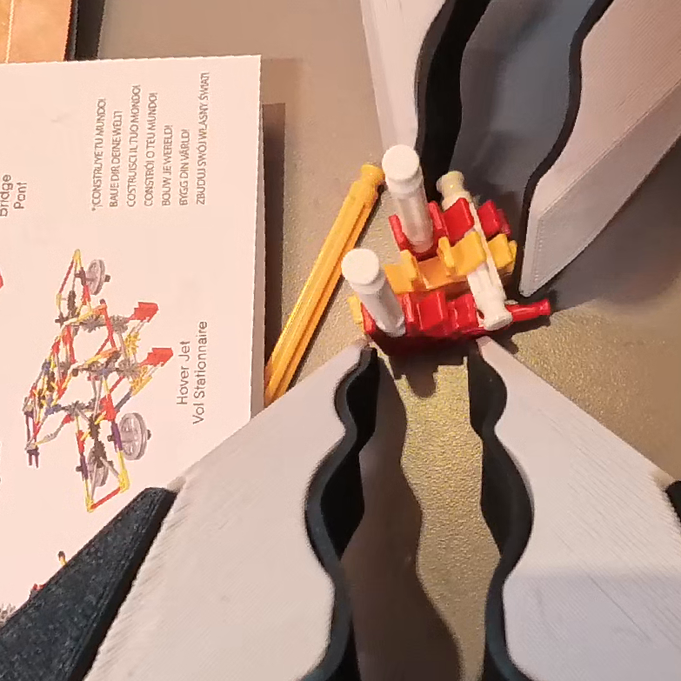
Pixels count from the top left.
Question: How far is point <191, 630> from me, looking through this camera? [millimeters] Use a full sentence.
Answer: The distance between the lens and point <191, 630> is 74 mm.

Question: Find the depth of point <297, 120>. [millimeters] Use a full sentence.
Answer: The range from the camera to point <297, 120> is 176 mm.

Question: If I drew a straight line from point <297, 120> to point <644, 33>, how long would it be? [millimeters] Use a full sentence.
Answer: Point <297, 120> and point <644, 33> are 89 mm apart.

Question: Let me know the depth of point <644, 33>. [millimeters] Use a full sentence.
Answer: The depth of point <644, 33> is 105 mm.

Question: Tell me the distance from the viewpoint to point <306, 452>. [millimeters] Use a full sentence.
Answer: The z-distance from the camera to point <306, 452> is 101 mm.

